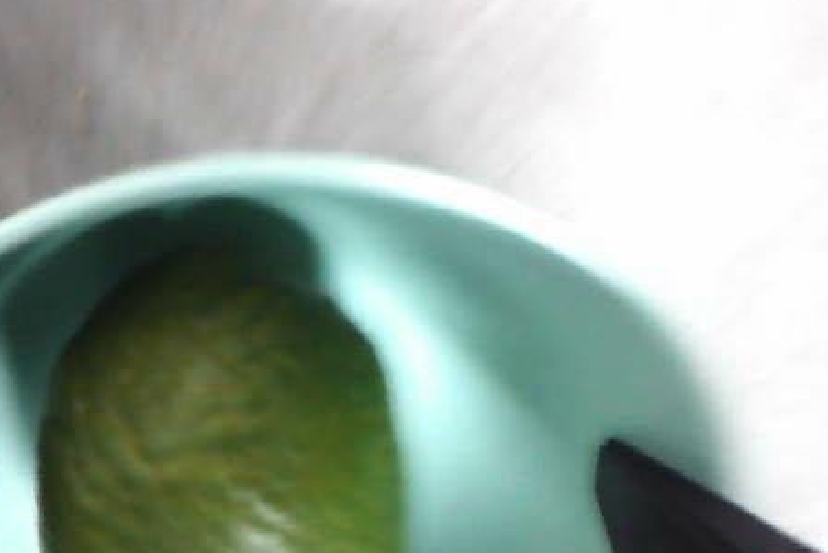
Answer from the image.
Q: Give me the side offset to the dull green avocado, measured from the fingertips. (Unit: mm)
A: Left 10mm.
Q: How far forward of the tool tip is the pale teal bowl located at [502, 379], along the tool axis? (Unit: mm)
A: Approximately 25mm.
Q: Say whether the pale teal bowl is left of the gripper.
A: No.
